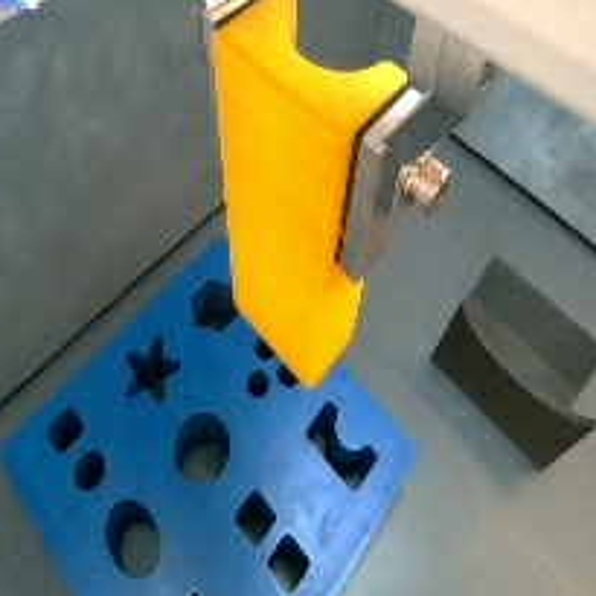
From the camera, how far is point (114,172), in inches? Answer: Maybe 16.9 in.
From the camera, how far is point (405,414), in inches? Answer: Maybe 16.9 in.
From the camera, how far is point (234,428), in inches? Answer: Maybe 13.9 in.
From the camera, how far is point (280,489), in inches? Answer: Maybe 13.3 in.
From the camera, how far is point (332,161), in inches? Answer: Maybe 4.5 in.
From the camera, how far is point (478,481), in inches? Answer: Maybe 16.1 in.
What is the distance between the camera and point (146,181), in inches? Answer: Depth: 17.7 in.
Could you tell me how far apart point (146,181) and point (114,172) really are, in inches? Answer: roughly 1.3 in
